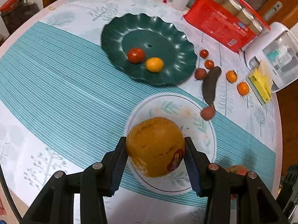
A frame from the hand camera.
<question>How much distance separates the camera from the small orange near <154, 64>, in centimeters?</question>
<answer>Depth: 26.1 cm.</answer>
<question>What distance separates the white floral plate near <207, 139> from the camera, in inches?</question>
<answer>It's about 10.8 in away.</answer>
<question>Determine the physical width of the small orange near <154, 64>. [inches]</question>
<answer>About 1.5 in across.</answer>
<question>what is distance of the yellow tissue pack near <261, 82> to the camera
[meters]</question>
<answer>Roughly 0.396 m.</answer>
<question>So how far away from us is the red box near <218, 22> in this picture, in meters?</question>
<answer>It's 0.386 m away.</answer>
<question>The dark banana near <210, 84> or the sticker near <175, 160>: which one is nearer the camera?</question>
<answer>That would be the sticker.</answer>
